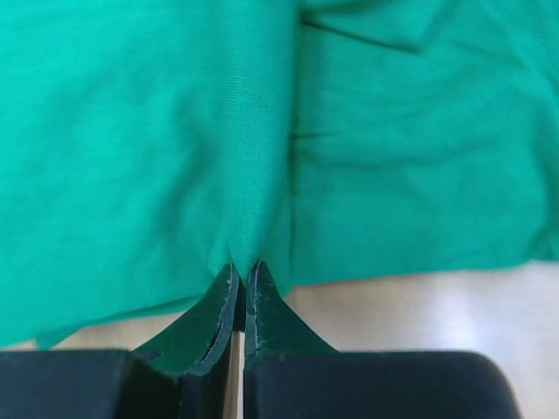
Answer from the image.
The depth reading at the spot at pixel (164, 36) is 6.5 inches.
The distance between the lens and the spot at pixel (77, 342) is 7.7 inches.
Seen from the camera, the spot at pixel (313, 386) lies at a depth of 1.3 inches.
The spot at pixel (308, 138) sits 6.1 inches from the camera.
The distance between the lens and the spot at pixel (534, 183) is 5.8 inches.
